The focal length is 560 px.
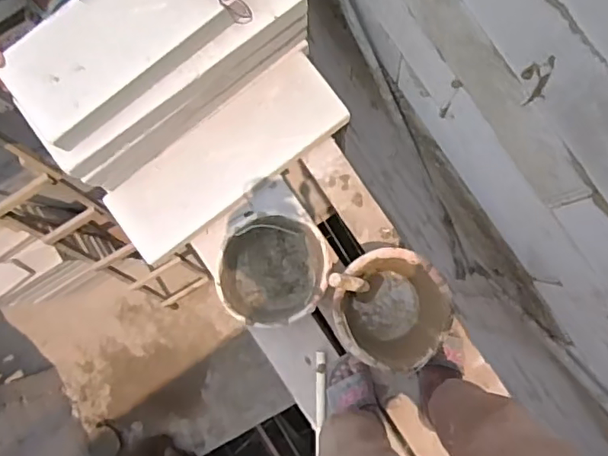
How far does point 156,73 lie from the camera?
109.0 cm

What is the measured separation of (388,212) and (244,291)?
1.737 metres

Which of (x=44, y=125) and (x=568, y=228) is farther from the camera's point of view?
(x=44, y=125)

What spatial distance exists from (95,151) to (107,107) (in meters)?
0.112

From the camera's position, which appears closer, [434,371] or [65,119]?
[65,119]

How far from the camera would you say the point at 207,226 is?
1380 mm

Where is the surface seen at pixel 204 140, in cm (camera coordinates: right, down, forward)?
(-24.1, -21.2, 134.5)

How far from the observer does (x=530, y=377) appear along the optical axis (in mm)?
2250

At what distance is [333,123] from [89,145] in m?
0.560

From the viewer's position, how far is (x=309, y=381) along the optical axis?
137.8cm

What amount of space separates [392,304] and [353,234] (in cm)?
19.8

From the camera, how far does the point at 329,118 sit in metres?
1.335

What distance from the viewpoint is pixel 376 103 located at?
1799 mm

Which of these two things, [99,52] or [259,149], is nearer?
[99,52]

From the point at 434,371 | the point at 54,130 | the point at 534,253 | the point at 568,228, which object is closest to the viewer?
the point at 568,228

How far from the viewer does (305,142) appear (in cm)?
135.4

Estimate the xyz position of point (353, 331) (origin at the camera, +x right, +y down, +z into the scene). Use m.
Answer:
(0.111, 0.231, 1.241)

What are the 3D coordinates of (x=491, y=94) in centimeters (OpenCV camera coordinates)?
(31.1, -22.2, 92.7)

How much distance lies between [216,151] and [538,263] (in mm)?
785

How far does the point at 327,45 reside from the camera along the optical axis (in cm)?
202.2

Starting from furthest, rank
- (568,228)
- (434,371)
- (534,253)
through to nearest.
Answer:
1. (434,371)
2. (534,253)
3. (568,228)

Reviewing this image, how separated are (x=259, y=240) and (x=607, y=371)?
2.715 ft

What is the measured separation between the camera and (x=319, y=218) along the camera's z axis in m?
1.383
